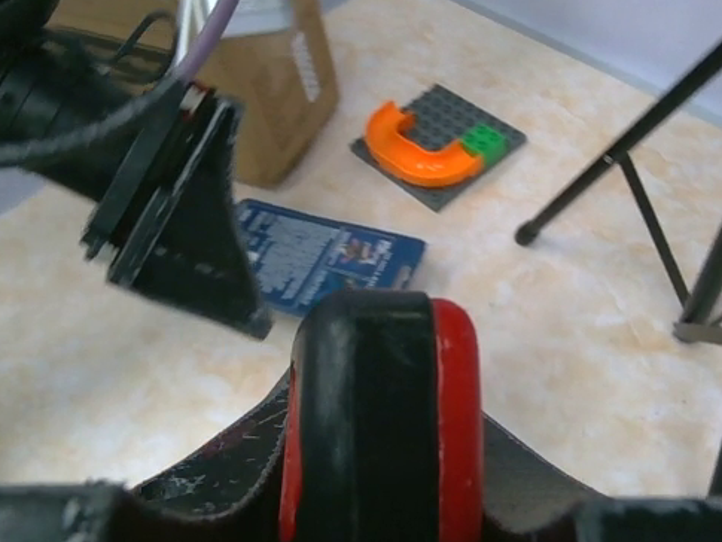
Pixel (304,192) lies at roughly 65 cm from the camera.
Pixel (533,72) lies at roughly 71 cm from the camera.
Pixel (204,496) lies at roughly 7 cm from the camera.
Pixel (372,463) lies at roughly 7 cm from the camera.
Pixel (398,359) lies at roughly 7 cm from the camera.
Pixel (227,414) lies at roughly 52 cm from the camera.
